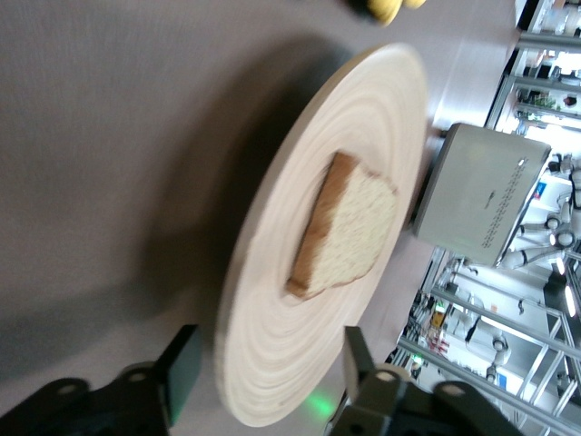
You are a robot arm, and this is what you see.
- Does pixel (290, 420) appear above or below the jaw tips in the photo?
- below
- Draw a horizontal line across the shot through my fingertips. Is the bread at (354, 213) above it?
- yes
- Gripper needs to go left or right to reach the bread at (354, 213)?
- right
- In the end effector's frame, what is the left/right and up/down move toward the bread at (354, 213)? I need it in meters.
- 0.059 m to the right, 0.059 m up
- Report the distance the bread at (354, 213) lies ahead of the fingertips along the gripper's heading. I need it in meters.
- 0.124 m
